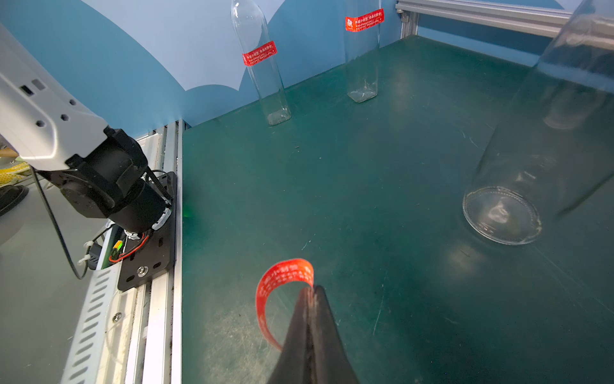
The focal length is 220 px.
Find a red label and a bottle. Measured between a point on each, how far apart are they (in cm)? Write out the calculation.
Red label: pixel (357, 24), depth ≈ 37.5 cm
Bottle: pixel (259, 47), depth ≈ 38.0 cm
Difference in the image plane ≈ 17.5 cm
Depth difference = 38.0 - 37.5 = 0.5 cm
Straight-line distance = sqrt(difference in the image plane^2 + depth difference^2) = sqrt(17.5^2 + 0.5^2) = 17.5 cm
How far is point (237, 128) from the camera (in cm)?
51.2
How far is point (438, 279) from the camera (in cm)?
23.3
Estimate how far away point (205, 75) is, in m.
0.552
